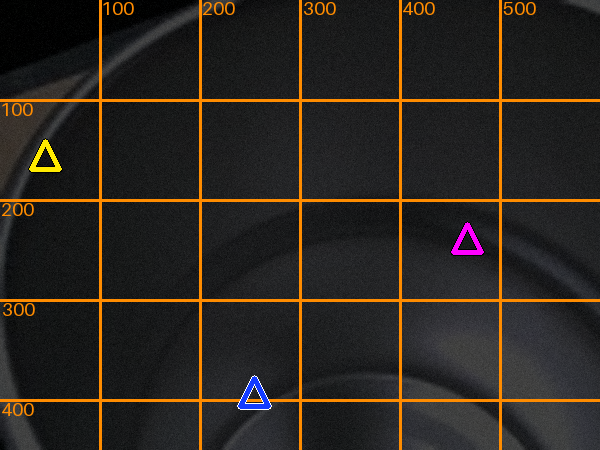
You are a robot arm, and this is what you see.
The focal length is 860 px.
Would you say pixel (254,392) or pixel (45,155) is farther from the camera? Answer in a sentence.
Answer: Pixel (254,392) is the more distant one.
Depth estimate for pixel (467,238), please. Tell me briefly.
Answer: Estimated at 11.0 centimeters.
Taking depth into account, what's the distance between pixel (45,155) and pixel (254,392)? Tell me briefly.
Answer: Best guess: 5.3 centimeters.
